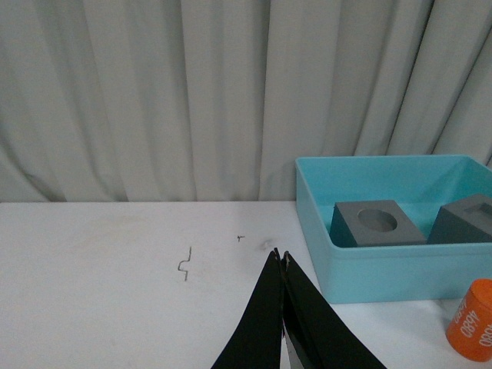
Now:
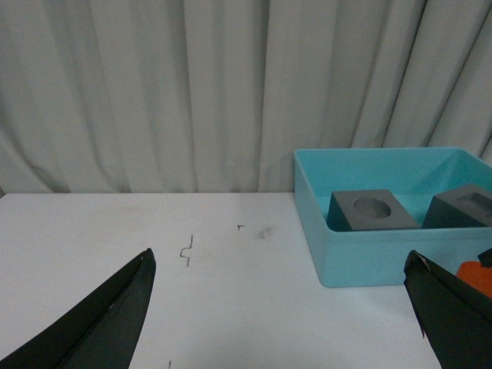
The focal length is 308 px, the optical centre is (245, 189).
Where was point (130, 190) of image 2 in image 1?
[127, 198]
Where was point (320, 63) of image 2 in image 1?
[322, 69]
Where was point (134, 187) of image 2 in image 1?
[131, 195]
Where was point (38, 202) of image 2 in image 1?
[33, 211]
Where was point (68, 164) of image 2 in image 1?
[63, 172]
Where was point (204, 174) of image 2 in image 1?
[203, 183]
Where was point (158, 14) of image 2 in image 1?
[154, 20]
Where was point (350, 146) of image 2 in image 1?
[353, 153]
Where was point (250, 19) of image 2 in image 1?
[250, 24]
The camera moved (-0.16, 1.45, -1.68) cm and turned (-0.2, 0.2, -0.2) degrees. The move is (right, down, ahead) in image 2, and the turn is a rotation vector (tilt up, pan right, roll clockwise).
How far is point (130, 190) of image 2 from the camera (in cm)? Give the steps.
Match in image 1: (127, 198)
Lens distortion: small
With the camera's turn undone = (127, 198) rotated by (0.2, -0.2, 0.2) degrees = (126, 197)
Parallax in y = 197 − 190 = 7 px, too small to triangulate
Depth ≈ 62.5 cm
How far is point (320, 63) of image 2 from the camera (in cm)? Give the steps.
Match in image 1: (322, 69)
Lens distortion: small
With the camera's turn undone = (322, 69) rotated by (0.2, -0.2, 0.2) degrees = (321, 68)
Parallax in y = 68 − 63 = 5 px, too small to triangulate
Depth ≈ 46.9 cm
